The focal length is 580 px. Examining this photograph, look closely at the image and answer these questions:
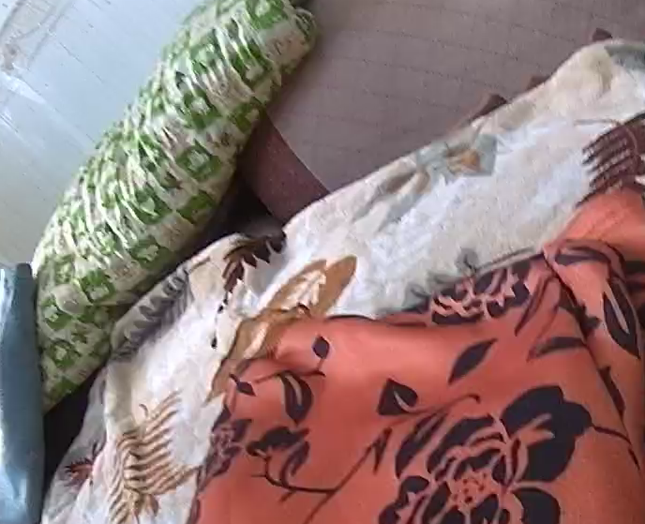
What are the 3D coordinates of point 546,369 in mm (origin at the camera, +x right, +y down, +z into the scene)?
(64, 29, 154)

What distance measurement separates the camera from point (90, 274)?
0.665 m

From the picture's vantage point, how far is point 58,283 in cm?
67.9

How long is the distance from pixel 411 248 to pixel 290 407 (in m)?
0.186

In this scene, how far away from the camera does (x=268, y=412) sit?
26.5cm

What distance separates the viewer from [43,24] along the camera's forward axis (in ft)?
3.068

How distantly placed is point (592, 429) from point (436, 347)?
105 mm

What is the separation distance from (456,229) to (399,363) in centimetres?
17.6

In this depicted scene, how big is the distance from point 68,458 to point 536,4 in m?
0.722

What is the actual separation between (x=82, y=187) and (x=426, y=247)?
19.72 inches

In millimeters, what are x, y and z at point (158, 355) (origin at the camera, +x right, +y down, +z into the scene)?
(-187, 98, 635)

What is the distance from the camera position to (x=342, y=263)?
1.537ft

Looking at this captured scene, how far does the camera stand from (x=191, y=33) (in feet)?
1.964

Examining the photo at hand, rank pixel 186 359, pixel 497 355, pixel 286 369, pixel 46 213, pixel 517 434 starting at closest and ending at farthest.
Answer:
pixel 517 434
pixel 497 355
pixel 286 369
pixel 186 359
pixel 46 213

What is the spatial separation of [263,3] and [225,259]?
0.880ft

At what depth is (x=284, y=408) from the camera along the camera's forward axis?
0.859 feet

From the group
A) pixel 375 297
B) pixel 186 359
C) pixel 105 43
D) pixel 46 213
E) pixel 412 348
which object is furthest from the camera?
pixel 46 213

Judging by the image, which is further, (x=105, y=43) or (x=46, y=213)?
(x=46, y=213)

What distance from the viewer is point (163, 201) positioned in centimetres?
62.7

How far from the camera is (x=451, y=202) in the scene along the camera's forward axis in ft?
1.385

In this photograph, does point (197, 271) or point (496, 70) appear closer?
point (496, 70)

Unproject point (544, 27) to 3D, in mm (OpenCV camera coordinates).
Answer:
(195, -239, 495)

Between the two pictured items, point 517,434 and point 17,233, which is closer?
point 517,434
